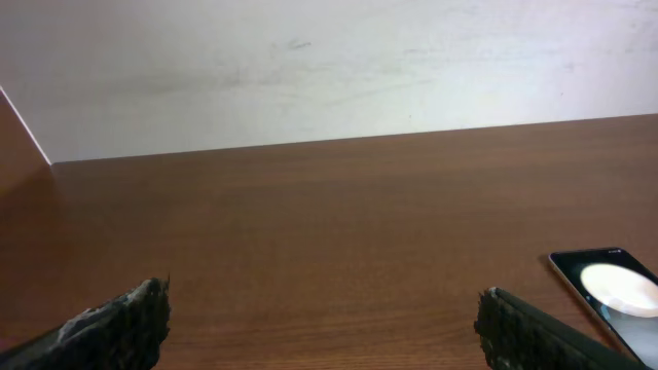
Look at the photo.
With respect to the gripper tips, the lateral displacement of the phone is 24.6 cm right.
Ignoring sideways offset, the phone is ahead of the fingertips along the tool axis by 14.9 cm.
